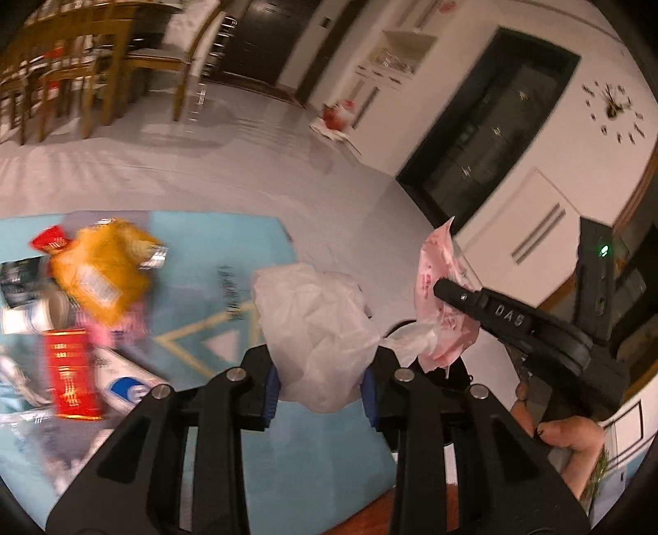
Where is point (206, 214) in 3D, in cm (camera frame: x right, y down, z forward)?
(-20.1, -9.1, 40.8)

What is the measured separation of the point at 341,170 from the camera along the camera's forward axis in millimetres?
1753

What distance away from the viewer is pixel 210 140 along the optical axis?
123.4cm

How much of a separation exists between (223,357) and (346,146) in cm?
241.2

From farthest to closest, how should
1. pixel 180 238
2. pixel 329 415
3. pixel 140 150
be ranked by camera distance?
pixel 140 150
pixel 180 238
pixel 329 415

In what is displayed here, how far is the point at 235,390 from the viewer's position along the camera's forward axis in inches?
2.83

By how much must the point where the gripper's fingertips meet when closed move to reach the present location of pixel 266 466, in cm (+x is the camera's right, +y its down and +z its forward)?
(-5.7, 18.1, 7.3)

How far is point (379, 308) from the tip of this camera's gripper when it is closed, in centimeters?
86.6

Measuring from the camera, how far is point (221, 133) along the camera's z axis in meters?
1.35

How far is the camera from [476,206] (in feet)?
5.04

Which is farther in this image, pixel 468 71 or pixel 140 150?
pixel 468 71

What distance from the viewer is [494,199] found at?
1.40 metres

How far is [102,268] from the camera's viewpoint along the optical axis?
157 millimetres

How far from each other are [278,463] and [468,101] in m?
2.65

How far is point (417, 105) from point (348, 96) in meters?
0.91

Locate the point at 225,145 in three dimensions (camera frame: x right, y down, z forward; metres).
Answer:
(-0.541, -0.683, 1.257)

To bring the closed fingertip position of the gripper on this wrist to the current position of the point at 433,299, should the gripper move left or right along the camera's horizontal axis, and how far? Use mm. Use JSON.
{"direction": "right", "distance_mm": 96}

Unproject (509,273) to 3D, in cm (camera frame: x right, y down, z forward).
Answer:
(120.6, 4.7, 127.7)

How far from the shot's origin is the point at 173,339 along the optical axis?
0.825 feet

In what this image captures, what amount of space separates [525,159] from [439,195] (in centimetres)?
99.6

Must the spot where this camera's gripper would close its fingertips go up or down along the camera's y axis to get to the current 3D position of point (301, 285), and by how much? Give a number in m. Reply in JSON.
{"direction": "up", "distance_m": 0.027}

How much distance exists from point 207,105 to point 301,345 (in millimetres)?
2234

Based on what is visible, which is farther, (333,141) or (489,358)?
(333,141)

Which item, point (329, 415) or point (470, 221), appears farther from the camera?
point (470, 221)

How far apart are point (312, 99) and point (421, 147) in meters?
1.83

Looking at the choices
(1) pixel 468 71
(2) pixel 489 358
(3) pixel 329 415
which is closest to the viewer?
(3) pixel 329 415

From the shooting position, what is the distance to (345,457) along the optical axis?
0.801 ft
